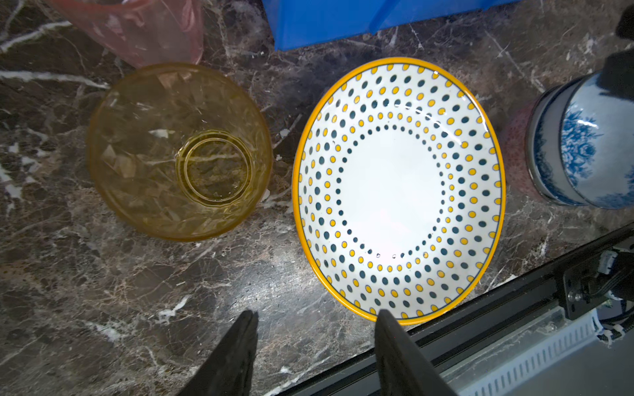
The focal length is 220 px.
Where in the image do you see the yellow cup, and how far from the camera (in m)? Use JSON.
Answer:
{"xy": [178, 151], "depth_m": 0.186}

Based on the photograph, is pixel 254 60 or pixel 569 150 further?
pixel 569 150

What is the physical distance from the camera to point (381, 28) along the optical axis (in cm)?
22.8

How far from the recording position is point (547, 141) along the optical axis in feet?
0.648

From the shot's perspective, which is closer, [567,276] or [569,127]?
[569,127]

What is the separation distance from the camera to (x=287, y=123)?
0.214 m

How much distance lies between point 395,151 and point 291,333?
196 mm

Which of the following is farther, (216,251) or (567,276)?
(567,276)

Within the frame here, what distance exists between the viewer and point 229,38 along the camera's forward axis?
0.198 meters

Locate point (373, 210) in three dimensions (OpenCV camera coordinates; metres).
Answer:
(0.057, 0.011, 0.210)

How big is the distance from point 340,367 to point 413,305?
10.6 cm

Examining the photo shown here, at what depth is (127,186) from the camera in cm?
11.4

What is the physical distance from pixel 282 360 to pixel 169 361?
0.100m

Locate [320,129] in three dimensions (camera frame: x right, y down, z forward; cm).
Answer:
(0.5, -5.0, 17.6)

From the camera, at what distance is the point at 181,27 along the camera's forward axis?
0.135 m

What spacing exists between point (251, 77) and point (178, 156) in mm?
92

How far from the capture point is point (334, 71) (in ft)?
0.736

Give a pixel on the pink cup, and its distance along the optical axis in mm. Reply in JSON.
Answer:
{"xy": [144, 30], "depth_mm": 120}

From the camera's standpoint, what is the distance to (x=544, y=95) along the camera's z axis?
218 millimetres
